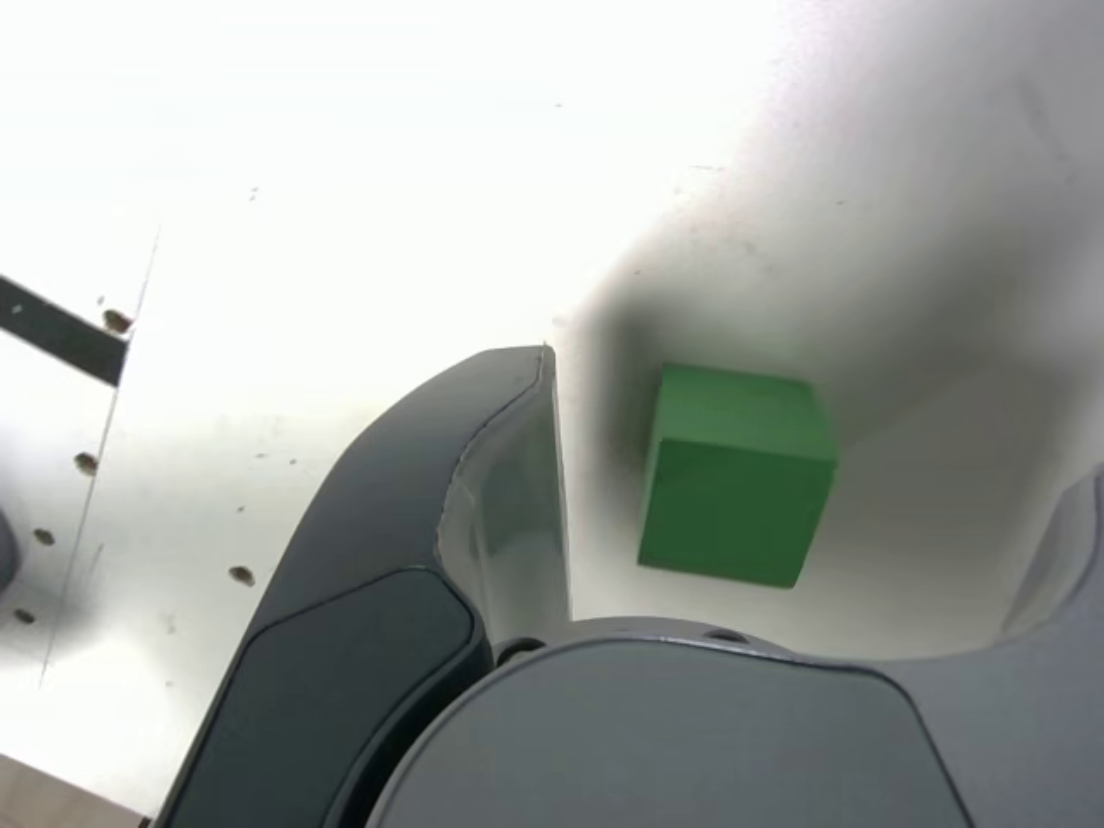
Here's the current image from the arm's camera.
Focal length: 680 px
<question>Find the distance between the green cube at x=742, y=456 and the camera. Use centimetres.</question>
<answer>That's 15.3 cm.</answer>
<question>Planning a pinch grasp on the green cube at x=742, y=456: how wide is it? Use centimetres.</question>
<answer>Just about 4.1 cm.</answer>
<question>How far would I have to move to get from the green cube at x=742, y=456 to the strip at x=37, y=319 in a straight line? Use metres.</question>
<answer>They're about 0.216 m apart.</answer>
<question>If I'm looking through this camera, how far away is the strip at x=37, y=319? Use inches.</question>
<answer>Approximately 8.2 in.</answer>
